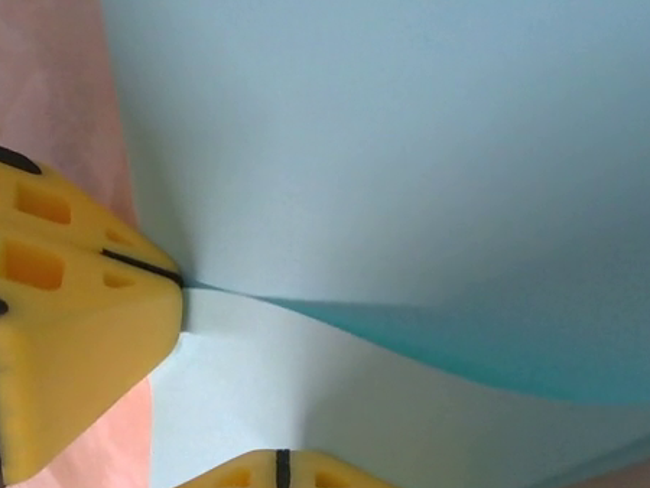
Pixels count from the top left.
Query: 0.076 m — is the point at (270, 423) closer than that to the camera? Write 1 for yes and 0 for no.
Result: 0
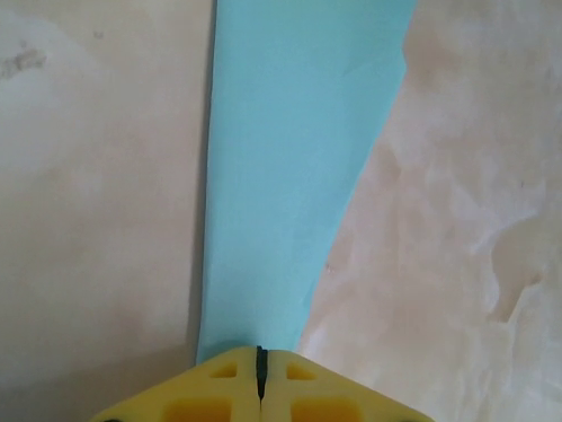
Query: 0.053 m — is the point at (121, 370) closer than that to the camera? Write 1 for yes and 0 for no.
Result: 0
